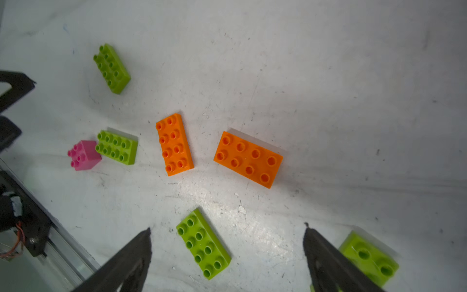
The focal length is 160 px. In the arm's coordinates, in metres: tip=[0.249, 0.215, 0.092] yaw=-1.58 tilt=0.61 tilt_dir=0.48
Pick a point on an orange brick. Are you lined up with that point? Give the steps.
Orange brick: at (240, 155)
Spot straight below the gripper: (254, 204)
Gap right in the image ≈ -0.010 m
Gap up in the image ≈ 0.047 m
Image right, in the arm's axes = (cos(yaw), sin(yaw)) = (cos(-1.58), sin(-1.58)) = (-0.009, -1.000)
Image up, in the arm's axes = (-sin(yaw), cos(yaw)) = (1.000, -0.009)
Move = gap right × image right + gap up × image up = -0.010 × (-0.009, -1.000) + 0.047 × (1.000, -0.009) = (0.047, 0.010) m
Goal = tip + move = (0.249, 0.215) + (0.047, 0.010) = (0.296, 0.225) m
Distance to move = √(0.047² + 0.010²) = 0.048 m
Lined up (within 0.02 m)? 0.048 ≥ 0.02, so no
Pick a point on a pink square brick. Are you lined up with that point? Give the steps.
Pink square brick: at (85, 156)
Spot straight below the gripper: (254, 204)
Gap right in the image ≈ -0.237 m
Gap up in the image ≈ 0.045 m
Image right, in the arm's axes = (cos(yaw), sin(yaw)) = (cos(-1.58), sin(-1.58)) = (-0.009, -1.000)
Image up, in the arm's axes = (-sin(yaw), cos(yaw)) = (1.000, -0.009)
Move = gap right × image right + gap up × image up = -0.237 × (-0.009, -1.000) + 0.045 × (1.000, -0.009) = (0.047, 0.237) m
Goal = tip + move = (0.249, 0.215) + (0.047, 0.237) = (0.296, 0.452) m
Distance to move = √(0.047² + 0.237²) = 0.242 m
Lined up (within 0.02 m)? 0.242 ≥ 0.02, so no
